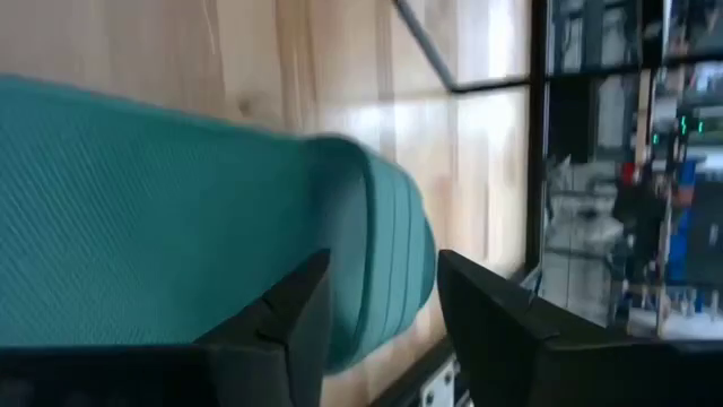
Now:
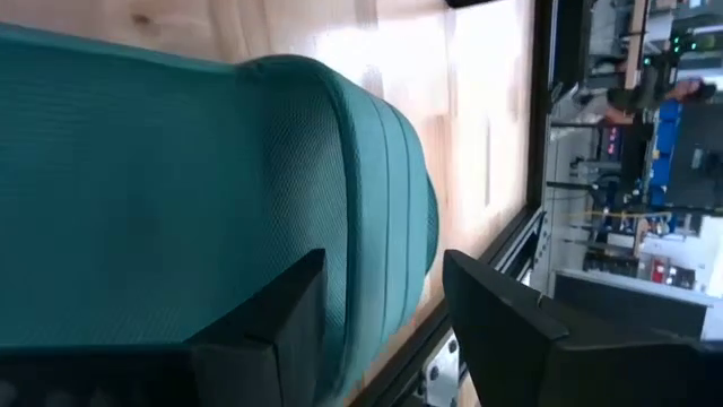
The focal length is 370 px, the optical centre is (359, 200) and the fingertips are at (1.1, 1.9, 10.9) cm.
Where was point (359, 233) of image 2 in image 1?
[372, 260]
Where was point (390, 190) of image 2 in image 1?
[397, 224]
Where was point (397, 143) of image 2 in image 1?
[403, 192]
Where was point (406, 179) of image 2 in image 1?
[407, 220]
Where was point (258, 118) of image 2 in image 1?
[308, 171]
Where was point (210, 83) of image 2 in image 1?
[280, 150]
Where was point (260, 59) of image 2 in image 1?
[314, 138]
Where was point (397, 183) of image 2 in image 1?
[400, 223]
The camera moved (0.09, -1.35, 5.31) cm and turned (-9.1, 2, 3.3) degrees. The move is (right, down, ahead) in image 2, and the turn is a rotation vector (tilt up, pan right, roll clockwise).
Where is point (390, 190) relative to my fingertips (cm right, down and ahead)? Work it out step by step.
In image 1: (397, 224)
Lens distortion: small
Corrected for the turn = (397, 224) rotated by (9.1, -2, -3.3) degrees = (384, 163)
Parallax in y = 163 - 190 = -27 px
Pixels from centre = 163 - 200 = -37 px
Depth = (focal length * move down - pixels from centre * move ahead) / parallax = (370 * (-1.35) - (-37) * 5.31) / (-27) = (-499.5 - (-196.47)) / (-27) = -303.03 / (-27) = 11.2 cm
Right of the camera = (x - centre x) * depth / focal length = (390 - 359) * 11.2 / 370 = 0.9 cm
Down from the camera = (y - centre y) * depth / focal length = (190 - 200) * 11.2 / 370 = -0.3 cm
From the fingertips = (right, down, depth) - fingertips = (0.9, -0.3, 11.2) - (1.1, 1.9, 10.9) = (-0.2, -2.2, 0.3) cm
Would the fingertips close on that exact spot? no
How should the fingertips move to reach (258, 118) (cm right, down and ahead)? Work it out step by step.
In image 1: (308, 171)
Lens distortion: small
Corrected for the turn = (308, 171) rotated by (9.1, -2, -3.3) degrees = (290, 114)
Parallax in x = 290 - 258 = 32 px
Pixels from centre = 290 - 359 = -69 px
Depth = (focal length * move right - pixels from centre * move ahead) / parallax = (370 * 0.09 - (-69) * 5.31) / 32 = (33.3 - (-366.39)) / 32 = 399.69 / 32 = 12.5 cm
Right of the camera = (x - centre x) * depth / focal length = (258 - 359) * 12.5 / 370 = -3.4 cm
Down from the camera = (y - centre y) * depth / focal length = (118 - 200) * 12.5 / 370 = -2.8 cm
From the fingertips = (right, down, depth) - fingertips = (-3.4, -2.8, 12.5) - (1.1, 1.9, 10.9) = (-4.5, -4.7, 1.6) cm
Would the fingertips close on that exact spot? no
